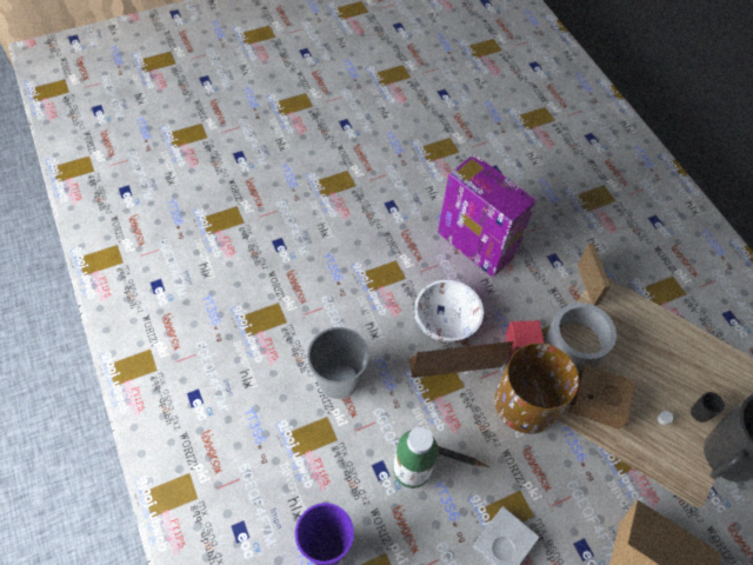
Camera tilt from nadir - 31 deg
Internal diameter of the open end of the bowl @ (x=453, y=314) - 4in
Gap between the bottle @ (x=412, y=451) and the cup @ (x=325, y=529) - 4in
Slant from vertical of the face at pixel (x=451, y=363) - 0 deg
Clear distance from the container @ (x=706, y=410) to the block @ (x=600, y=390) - 4in
